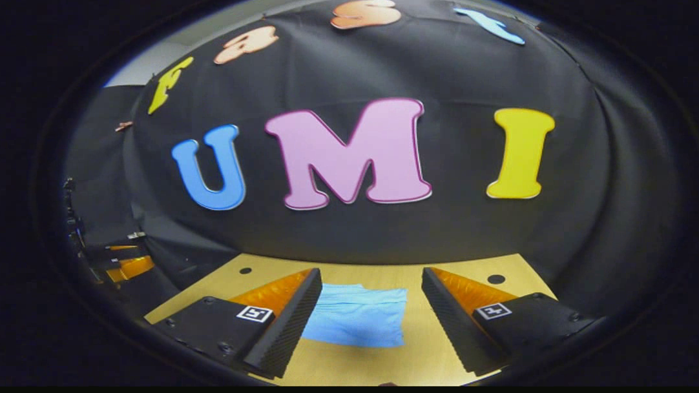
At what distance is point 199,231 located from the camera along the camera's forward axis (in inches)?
26.74

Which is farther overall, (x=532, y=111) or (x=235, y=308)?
(x=532, y=111)

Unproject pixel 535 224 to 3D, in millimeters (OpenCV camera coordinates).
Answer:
(609, 116, 474)

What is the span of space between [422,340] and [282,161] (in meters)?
0.607

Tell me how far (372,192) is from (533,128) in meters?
0.491

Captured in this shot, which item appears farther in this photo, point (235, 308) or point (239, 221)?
point (239, 221)

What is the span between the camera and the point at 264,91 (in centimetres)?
45.7

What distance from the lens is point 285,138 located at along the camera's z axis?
486 mm

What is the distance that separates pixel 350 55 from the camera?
0.385 m

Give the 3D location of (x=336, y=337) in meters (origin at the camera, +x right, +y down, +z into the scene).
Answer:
(-0.042, 0.381, 0.384)

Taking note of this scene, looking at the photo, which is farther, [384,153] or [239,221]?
[239,221]

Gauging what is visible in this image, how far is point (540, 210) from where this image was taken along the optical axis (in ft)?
1.480

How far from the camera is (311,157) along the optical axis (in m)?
0.497

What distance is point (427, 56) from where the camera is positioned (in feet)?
1.147

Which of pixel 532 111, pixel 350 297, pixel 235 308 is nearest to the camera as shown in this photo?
pixel 235 308

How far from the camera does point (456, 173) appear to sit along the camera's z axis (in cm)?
46.5

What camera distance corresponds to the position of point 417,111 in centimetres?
41.3

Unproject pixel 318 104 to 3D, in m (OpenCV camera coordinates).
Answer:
(-0.078, -0.250, 0.449)

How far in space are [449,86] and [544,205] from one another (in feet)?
1.699

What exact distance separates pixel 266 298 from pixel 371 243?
52.0cm

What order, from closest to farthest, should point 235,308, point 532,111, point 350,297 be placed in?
point 235,308
point 532,111
point 350,297

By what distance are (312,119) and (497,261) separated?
827 mm

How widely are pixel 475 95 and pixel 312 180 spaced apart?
1.570 feet
